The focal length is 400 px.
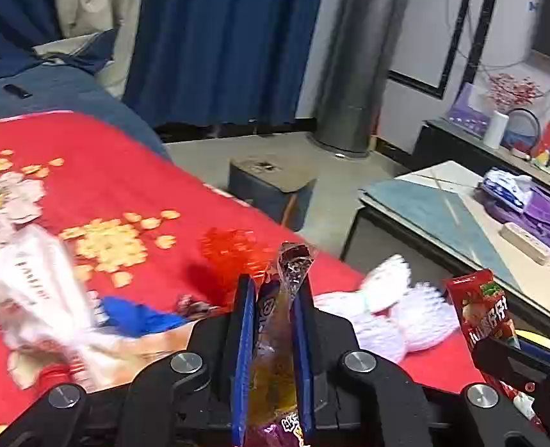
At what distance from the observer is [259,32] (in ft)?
6.483

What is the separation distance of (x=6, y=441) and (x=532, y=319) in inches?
35.78

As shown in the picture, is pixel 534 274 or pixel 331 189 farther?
pixel 331 189

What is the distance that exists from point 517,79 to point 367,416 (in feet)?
7.867

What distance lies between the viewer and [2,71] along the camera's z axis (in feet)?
3.553

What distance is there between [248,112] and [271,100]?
15.4 centimetres

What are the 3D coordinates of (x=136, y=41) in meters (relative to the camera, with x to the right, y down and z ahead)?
(-0.653, -0.843, 1.627)

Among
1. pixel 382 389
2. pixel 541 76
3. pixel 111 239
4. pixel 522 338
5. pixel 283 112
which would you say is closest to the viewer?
pixel 382 389

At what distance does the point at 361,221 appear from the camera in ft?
3.260

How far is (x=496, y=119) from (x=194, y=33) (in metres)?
1.619

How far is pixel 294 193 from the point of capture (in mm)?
1385

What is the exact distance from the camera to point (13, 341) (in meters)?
0.224

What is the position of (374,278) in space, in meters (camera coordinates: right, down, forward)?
(0.090, 0.050, 0.347)

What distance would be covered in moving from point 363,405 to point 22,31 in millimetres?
1697

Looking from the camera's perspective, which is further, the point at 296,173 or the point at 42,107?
the point at 296,173

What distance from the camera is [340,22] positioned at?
239.2 cm

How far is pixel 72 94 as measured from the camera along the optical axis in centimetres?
99.1

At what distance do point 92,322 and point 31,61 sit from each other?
1.426 metres

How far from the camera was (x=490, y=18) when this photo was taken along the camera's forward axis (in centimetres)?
186.8

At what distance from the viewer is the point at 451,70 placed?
2.163 m

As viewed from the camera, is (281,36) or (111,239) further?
(281,36)

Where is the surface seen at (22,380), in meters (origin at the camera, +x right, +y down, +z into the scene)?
(-0.166, 0.107, 0.208)

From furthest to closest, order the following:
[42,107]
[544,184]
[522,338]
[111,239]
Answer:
[544,184] > [42,107] > [111,239] > [522,338]
